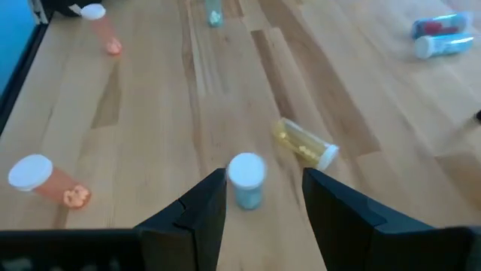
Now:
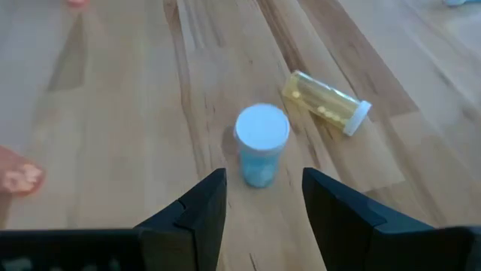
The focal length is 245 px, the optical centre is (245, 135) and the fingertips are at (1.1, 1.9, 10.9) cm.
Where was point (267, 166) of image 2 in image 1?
[254, 194]
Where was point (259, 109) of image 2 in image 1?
[246, 157]
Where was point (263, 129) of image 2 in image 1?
[247, 171]
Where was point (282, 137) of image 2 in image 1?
[262, 176]
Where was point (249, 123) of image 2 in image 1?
[239, 167]
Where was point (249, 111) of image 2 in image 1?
[239, 157]
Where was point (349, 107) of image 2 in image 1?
[321, 148]
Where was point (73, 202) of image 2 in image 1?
[111, 216]
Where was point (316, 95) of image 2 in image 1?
[297, 138]
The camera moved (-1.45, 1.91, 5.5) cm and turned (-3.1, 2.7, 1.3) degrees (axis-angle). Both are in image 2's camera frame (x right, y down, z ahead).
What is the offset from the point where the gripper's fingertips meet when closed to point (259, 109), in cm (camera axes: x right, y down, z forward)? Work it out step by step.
In image 1: (246, 157)
Lens distortion: small
Corrected for the turn = (246, 157) rotated by (3.1, -2.7, -1.3) degrees = (235, 144)
Disparity in y = 144 − 109 = 35 px
Pixels from centre = 144 − 135 = 9 px
Depth = (focal length × move down − pixels from centre × move ahead) ÷ disparity = (245 × 1.91 − 9 × 5.5) ÷ 35 = (467.95 − 49.5) ÷ 35 = 418.45 ÷ 35 = 12.0 cm
Right of the camera = (x − centre x) × depth ÷ focal length = (259 − 245) × 12.0 ÷ 245 = 0.7 cm
Down from the camera = (y − centre y) × depth ÷ focal length = (109 − 135) × 12.0 ÷ 245 = -1.3 cm
From the fingertips = (right, down, depth) − fingertips = (0.7, -1.3, 12.0) − (1.1, 1.9, 10.9) = (-0.4, -3.2, 1.1) cm
Between the fingers? no
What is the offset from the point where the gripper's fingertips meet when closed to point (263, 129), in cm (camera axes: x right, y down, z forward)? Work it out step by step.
In image 1: (247, 171)
Lens distortion: small
Corrected for the turn = (247, 171) rotated by (3.1, -2.7, -1.3) degrees = (236, 158)
Disparity in y = 158 − 129 = 29 px
Pixels from centre = 158 − 135 = 23 px
Depth = (focal length × move down − pixels from centre × move ahead) ÷ disparity = (245 × 1.91 − 23 × 5.5) ÷ 29 = (467.95 − 126.5) ÷ 29 = 341.45 ÷ 29 = 11.8 cm
Right of the camera = (x − centre x) × depth ÷ focal length = (263 − 245) × 11.8 ÷ 245 = 0.9 cm
Down from the camera = (y − centre y) × depth ÷ focal length = (129 − 135) × 11.8 ÷ 245 = -0.3 cm
From the fingertips = (right, down, depth) − fingertips = (0.9, -0.3, 11.8) − (1.1, 1.9, 10.9) = (-0.2, -2.2, 0.9) cm
Between the fingers? no
